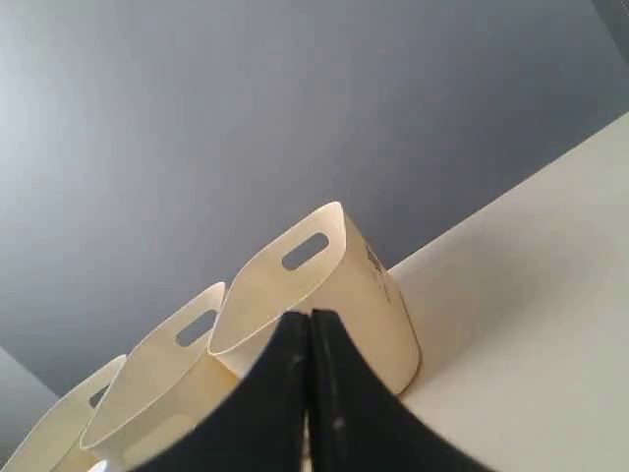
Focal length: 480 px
The distance between the lens and the spot at pixel column 460, row 170 is 37.4 inches.
Of the spot at pixel column 436, row 130 and the bins at column 325, row 284, the camera is closer to the bins at column 325, row 284.
The spot at pixel column 307, row 136 sits deeper in the scene than the spot at pixel column 326, row 317, by 32.7 inches.
Going straight from the spot at pixel column 307, row 136 to the bins at column 325, row 284 covers 22.3 inches.
The camera is separated from the spot at pixel column 225, row 293 by 24.2 inches.
From the viewpoint of this photo, the spot at pixel column 301, row 267 is 26.5 inches away.
